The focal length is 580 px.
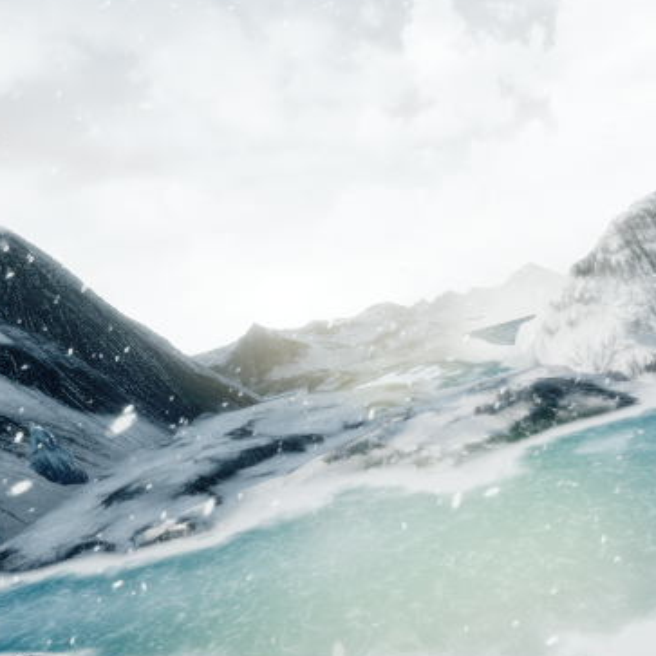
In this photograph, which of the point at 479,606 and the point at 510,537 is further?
the point at 510,537

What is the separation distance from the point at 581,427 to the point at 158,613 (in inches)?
371

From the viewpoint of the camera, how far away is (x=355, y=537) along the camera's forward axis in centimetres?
1027

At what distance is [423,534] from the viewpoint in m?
9.56

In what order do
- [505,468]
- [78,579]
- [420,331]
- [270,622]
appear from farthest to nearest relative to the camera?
[420,331] → [78,579] → [505,468] → [270,622]

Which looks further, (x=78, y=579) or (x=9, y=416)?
(x=9, y=416)

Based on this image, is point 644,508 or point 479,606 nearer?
point 479,606

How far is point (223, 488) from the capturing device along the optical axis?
1458cm

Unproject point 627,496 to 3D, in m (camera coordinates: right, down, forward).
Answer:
(4.98, 2.79, 8.70)

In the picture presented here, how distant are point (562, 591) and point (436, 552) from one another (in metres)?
2.51

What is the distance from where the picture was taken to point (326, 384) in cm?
3020

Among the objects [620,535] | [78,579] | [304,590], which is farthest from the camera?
[78,579]

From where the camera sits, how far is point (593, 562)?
704cm

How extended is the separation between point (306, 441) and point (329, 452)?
2.05 metres

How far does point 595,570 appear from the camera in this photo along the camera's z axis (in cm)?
686

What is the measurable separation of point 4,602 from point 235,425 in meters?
11.2

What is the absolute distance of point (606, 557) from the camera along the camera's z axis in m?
7.08

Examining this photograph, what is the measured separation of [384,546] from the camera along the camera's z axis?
376 inches

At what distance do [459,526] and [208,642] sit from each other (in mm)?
4357

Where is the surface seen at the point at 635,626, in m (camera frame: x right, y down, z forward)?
(3.31, 3.22, 5.42)

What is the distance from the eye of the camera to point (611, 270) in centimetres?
1879

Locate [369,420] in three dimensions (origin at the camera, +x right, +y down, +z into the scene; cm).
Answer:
(138, 304, 1830)

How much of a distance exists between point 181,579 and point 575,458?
8.03 metres
